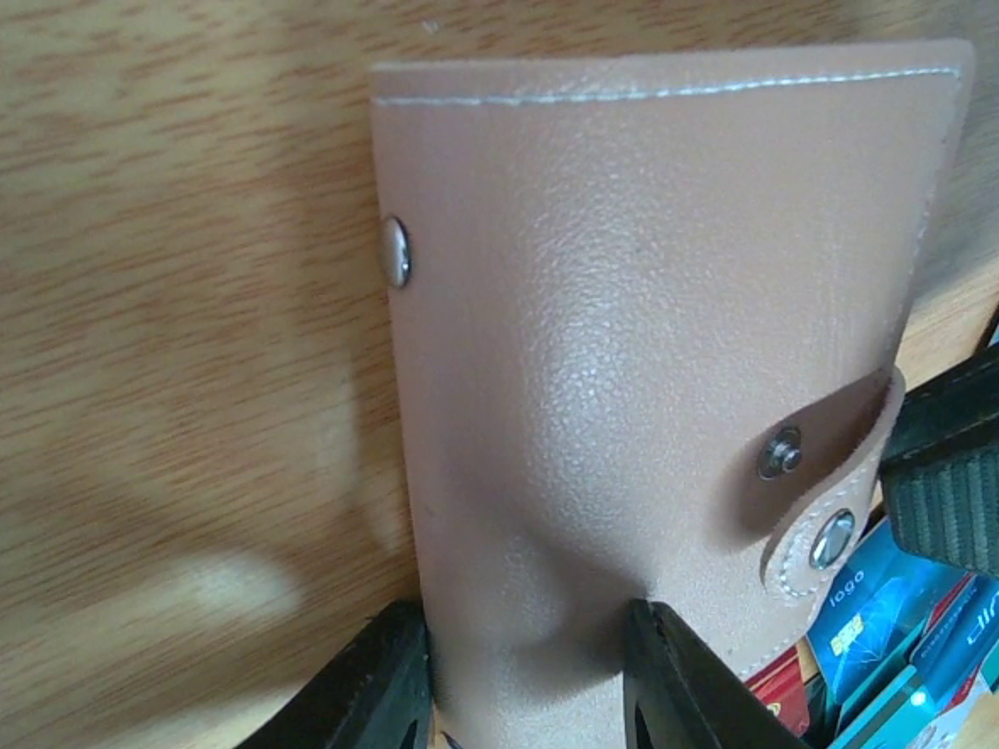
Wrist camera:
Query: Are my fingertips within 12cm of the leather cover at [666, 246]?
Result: Yes
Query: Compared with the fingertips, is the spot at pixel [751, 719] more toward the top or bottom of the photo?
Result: Bottom
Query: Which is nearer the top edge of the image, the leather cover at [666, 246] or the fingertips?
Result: The leather cover at [666, 246]
